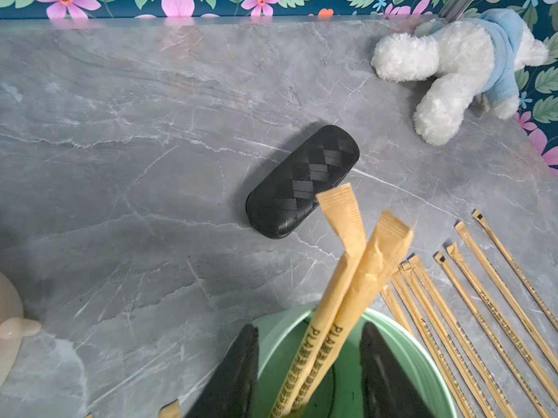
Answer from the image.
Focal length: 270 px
the black case seen at (317,166) along-axis distance ahead of gripper (cm): 21
